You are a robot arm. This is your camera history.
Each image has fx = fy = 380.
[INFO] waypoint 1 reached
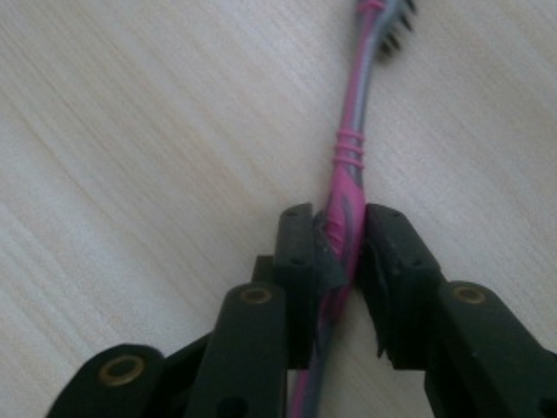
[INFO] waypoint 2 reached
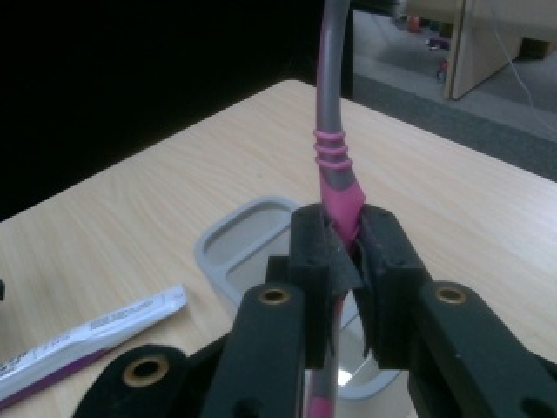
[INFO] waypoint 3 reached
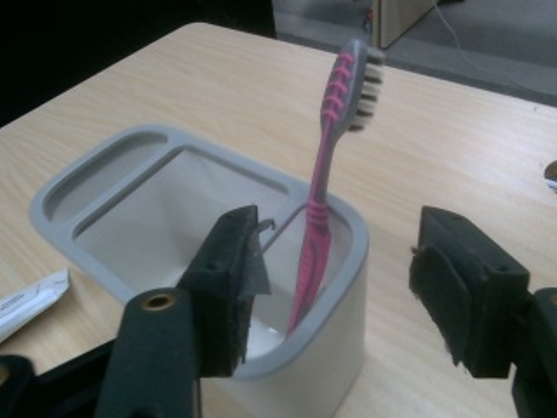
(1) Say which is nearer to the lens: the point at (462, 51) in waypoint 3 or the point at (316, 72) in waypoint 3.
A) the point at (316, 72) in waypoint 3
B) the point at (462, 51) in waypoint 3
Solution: A) the point at (316, 72) in waypoint 3
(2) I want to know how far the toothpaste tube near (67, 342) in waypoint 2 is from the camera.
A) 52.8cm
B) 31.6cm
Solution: B) 31.6cm
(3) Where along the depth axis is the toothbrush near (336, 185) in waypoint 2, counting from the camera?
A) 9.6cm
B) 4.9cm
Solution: A) 9.6cm
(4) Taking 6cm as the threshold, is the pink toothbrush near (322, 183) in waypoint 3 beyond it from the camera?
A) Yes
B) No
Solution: A) Yes
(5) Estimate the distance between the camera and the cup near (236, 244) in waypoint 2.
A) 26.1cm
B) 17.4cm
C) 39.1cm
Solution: A) 26.1cm
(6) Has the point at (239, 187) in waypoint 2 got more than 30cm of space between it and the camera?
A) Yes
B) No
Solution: A) Yes
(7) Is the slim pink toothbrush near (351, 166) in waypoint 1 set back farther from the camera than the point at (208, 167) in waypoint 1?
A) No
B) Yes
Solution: A) No
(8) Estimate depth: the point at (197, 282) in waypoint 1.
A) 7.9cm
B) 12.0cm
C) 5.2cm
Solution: B) 12.0cm
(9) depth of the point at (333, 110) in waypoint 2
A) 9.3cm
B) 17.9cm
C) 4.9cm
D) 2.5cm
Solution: A) 9.3cm
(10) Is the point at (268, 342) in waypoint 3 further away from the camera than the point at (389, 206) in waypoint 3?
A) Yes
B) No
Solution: B) No
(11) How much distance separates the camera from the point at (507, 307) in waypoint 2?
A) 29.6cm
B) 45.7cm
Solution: A) 29.6cm
